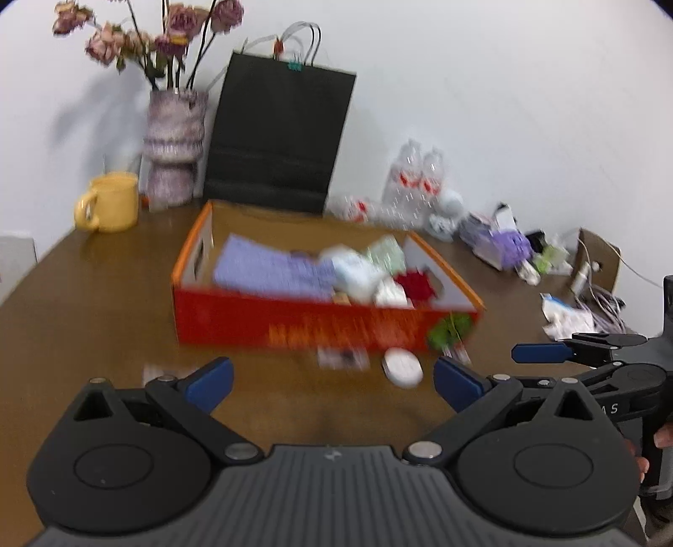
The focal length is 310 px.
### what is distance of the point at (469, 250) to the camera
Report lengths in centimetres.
The depth is 78.8 centimetres.

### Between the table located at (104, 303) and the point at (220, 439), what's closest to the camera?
The point at (220, 439) is closer to the camera.

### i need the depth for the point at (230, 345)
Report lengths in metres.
Around 0.285 metres.

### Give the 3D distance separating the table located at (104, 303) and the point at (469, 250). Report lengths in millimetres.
805 millimetres or so.

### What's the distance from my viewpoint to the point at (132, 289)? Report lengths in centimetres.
32.6 centimetres or so.

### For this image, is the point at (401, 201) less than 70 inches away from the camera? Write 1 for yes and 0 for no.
1

